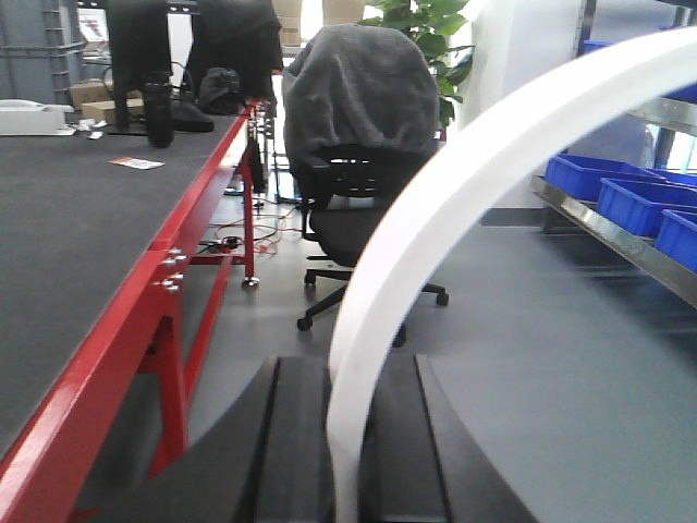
Give me the range from the camera to the spot at column 364, row 59. Use m. Answer: roughly 2.12 m
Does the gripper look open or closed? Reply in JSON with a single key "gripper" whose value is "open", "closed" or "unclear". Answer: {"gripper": "closed"}
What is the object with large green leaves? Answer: It is a plant.
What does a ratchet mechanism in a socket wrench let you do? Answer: It lets you keep turning a fastener in one direction by swinging the handle back and forth, without lifting the wrench off.
In this image, is the spot at column 436, row 208 over 0.1 m away from the camera? Answer: no
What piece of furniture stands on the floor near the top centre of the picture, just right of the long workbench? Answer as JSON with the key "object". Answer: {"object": "office chair"}
